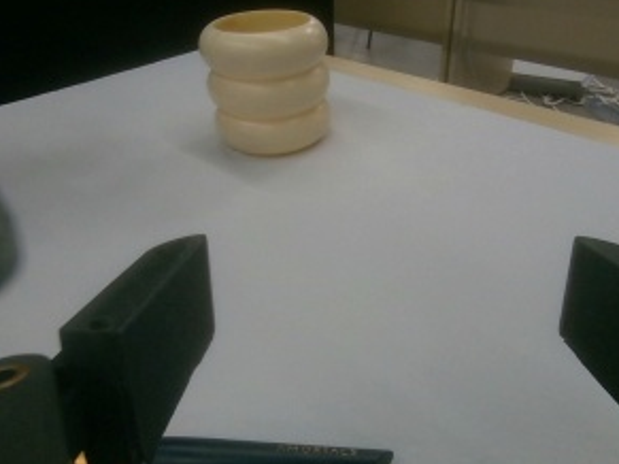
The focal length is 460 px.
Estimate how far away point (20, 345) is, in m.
0.24
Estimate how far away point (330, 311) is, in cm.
25.1
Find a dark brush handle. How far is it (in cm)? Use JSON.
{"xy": [266, 458], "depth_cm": 17.8}
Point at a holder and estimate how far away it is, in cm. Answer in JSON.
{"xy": [266, 81], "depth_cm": 35.5}
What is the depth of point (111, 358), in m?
0.06
